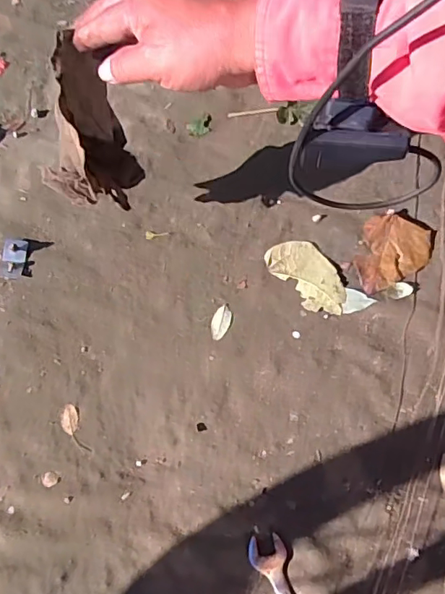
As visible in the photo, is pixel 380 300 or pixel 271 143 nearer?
pixel 380 300

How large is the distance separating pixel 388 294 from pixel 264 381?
18.3 cm

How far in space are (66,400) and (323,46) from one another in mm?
422

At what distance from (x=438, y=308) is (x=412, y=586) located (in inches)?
11.55

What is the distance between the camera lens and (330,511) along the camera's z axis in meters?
0.513

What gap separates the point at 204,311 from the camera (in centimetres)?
59.4

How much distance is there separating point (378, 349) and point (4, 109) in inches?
22.78

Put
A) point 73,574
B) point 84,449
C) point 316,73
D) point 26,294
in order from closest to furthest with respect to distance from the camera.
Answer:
point 316,73 < point 73,574 < point 84,449 < point 26,294

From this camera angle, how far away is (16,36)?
2.435 ft

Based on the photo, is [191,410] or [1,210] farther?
[1,210]

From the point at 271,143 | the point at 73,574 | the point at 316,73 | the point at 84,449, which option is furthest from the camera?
the point at 271,143

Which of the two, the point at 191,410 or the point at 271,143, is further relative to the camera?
the point at 271,143

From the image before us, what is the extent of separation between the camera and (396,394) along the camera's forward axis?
22.18 inches

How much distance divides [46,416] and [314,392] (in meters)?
0.288

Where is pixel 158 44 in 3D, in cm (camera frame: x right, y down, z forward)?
(-4.2, -16.5, 33.6)

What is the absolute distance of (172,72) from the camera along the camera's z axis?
0.345m

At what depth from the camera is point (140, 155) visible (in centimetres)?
67.9

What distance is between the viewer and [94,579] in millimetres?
482

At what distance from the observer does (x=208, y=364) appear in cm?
56.7

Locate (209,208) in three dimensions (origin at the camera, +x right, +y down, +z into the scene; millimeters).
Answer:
(-17, -111, 646)

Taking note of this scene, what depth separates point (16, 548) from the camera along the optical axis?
1.605 ft

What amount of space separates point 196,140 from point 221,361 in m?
0.310

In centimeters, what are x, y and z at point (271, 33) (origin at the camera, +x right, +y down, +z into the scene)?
(3.0, -16.0, 31.4)
